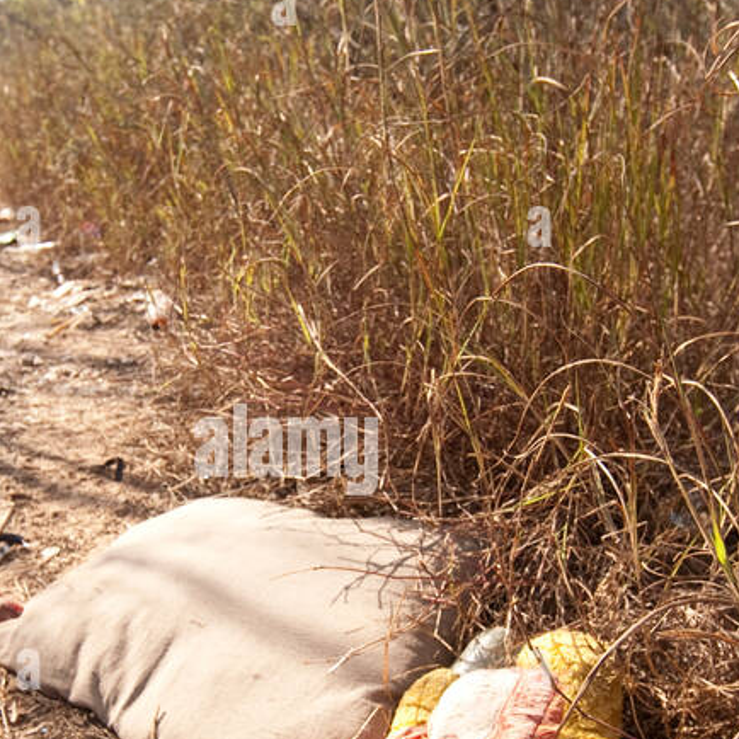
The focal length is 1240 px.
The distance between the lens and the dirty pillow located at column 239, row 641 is 110.9 centimeters.
